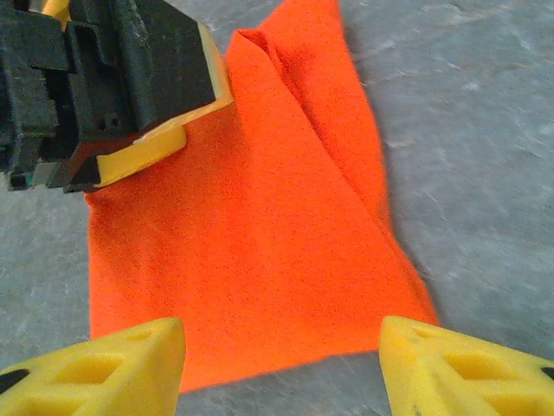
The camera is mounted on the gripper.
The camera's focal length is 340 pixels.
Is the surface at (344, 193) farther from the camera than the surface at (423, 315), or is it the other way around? surface at (344, 193)
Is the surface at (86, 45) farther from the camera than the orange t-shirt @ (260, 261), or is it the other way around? orange t-shirt @ (260, 261)
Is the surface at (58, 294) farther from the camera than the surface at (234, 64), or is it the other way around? surface at (58, 294)
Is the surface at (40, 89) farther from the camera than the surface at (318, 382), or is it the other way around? surface at (318, 382)
